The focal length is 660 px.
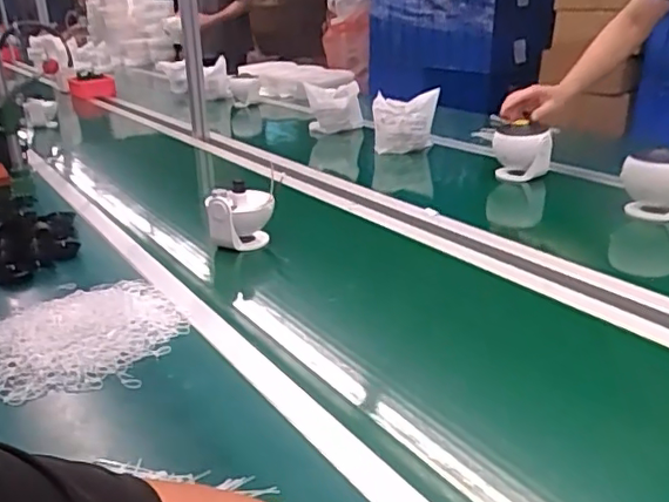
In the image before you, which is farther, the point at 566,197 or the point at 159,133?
the point at 159,133

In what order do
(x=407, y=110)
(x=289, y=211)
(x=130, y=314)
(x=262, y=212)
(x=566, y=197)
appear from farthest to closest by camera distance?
(x=407, y=110) > (x=566, y=197) > (x=289, y=211) > (x=262, y=212) > (x=130, y=314)

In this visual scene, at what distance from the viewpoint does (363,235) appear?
1230 millimetres

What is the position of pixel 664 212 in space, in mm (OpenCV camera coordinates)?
(587, -66, 1255)

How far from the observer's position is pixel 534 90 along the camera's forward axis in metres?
1.494

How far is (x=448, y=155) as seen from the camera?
1950 millimetres

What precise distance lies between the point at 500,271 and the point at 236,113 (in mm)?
1774

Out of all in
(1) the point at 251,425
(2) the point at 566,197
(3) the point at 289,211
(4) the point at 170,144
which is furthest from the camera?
(4) the point at 170,144

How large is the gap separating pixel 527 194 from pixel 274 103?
1.422 m

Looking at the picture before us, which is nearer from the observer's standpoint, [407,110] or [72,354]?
[72,354]

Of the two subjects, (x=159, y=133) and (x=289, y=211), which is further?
(x=159, y=133)

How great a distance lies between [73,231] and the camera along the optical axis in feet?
3.932

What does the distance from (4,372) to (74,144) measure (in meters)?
2.085

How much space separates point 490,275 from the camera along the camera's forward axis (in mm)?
1037

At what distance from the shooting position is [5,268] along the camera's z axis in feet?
3.322

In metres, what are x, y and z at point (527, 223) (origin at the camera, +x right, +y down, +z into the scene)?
(0.433, -0.060, 1.554)

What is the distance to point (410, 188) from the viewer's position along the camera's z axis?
1858mm

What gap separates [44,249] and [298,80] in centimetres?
178.0

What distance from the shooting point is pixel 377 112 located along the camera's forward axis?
1.781m

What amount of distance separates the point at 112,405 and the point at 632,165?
997 mm

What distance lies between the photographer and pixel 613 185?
139.8cm

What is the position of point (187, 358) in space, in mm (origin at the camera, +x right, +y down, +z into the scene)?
(-181, 132, 794)

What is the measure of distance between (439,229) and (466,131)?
2.517 feet
